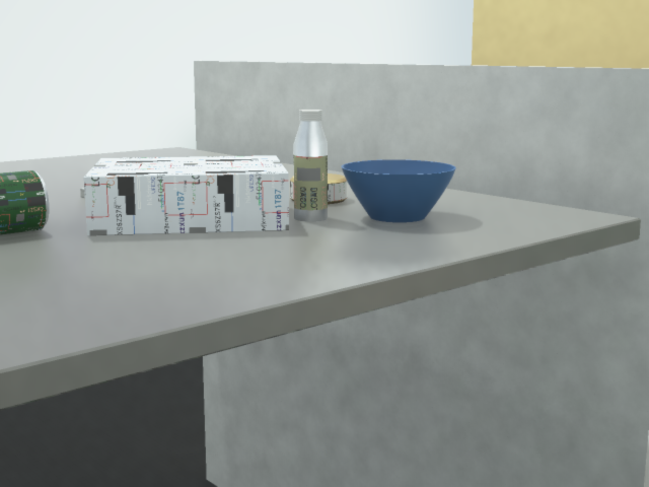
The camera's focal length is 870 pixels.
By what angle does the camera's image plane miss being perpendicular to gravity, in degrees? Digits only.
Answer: 77
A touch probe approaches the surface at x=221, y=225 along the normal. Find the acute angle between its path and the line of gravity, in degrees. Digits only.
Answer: 90
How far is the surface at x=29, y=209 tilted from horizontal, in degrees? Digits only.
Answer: 83
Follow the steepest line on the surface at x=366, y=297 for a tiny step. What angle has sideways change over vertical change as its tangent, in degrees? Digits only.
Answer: 0
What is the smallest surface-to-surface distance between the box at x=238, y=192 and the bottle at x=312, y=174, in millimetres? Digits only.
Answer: 14
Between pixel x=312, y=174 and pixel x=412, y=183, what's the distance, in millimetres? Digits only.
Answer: 131
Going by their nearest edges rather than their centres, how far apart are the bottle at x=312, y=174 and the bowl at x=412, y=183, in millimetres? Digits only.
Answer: 18
